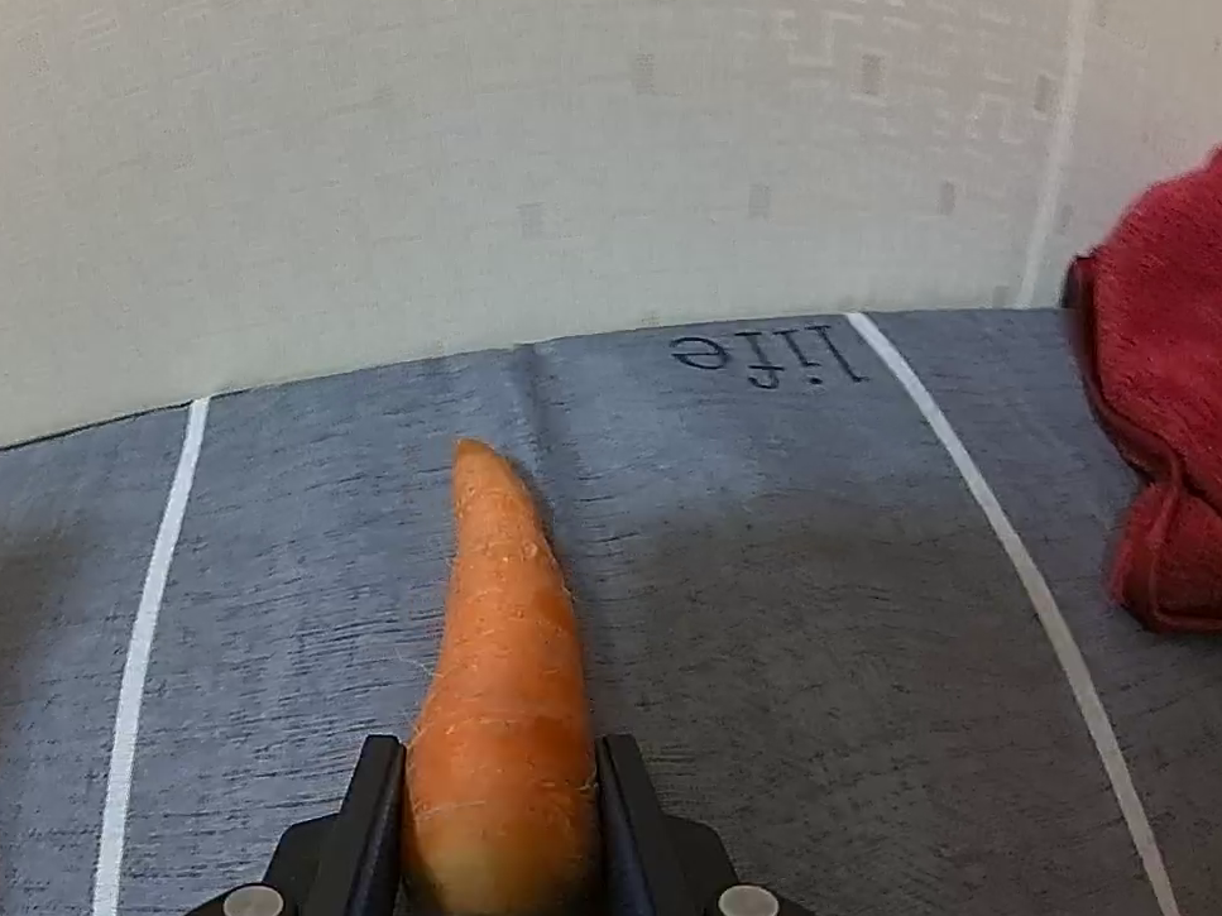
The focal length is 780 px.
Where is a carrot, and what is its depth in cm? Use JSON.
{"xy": [503, 794], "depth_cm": 10.0}
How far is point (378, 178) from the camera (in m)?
0.175
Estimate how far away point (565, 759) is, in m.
0.108
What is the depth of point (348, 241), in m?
0.187
